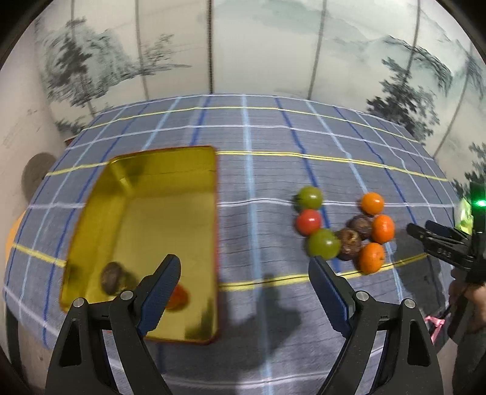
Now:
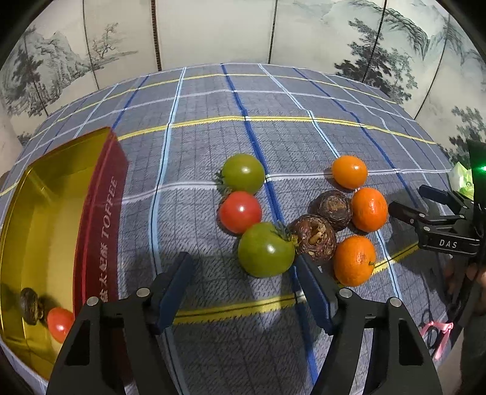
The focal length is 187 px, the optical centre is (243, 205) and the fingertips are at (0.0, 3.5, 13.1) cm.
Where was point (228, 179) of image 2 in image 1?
[303, 201]
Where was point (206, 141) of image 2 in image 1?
[279, 170]
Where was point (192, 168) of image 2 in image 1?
[272, 189]
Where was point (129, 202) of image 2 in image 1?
[226, 206]
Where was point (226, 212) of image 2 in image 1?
[302, 221]
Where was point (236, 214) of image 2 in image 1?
[308, 223]
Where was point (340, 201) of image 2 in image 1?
[365, 222]
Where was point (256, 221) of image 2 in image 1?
[319, 228]
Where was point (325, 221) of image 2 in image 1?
[356, 233]
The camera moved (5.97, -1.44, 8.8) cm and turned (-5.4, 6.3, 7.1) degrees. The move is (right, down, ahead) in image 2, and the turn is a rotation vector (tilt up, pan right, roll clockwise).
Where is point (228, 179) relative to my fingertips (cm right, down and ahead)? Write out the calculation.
Same point in image 1: (303, 201)
Lens distortion: too large to triangulate
Depth: about 14.4 cm
Right of the camera = (x - centre x) * depth / focal length = (228 - 243) * 14.4 / 187 = -1.2 cm
Down from the camera = (y - centre y) * depth / focal length = (179 - 205) * 14.4 / 187 = -2.0 cm
From the fingertips = (right, down, depth) - fingertips = (-1.2, -2.0, 14.4) - (0.0, 3.5, 13.1) = (-1.2, -5.5, 1.3) cm
Between the fingers? no
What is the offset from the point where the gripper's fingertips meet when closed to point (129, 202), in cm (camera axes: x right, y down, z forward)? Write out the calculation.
Same point in image 1: (226, 206)
Lens distortion: too large to triangulate
Depth: about 15.5 cm
Right of the camera: about -10.9 cm
Down from the camera: about -0.3 cm
From the fingertips = (right, down, depth) - fingertips = (-10.9, -0.3, 15.5) - (0.0, 3.5, 13.1) = (-10.9, -3.8, 2.4) cm
Between the fingers? no
